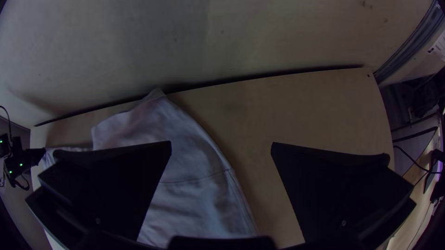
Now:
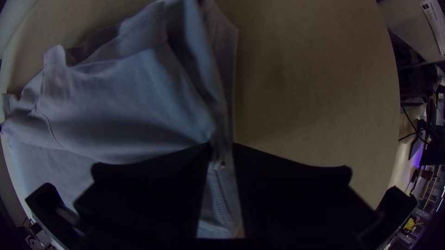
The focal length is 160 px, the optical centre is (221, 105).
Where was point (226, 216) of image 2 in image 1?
out of view
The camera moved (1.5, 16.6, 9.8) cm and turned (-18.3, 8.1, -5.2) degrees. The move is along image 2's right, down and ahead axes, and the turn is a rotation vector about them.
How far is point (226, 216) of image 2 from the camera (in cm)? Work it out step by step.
Match in image 1: out of view, so can't triangulate
Depth by eye ≈ 11.2 cm
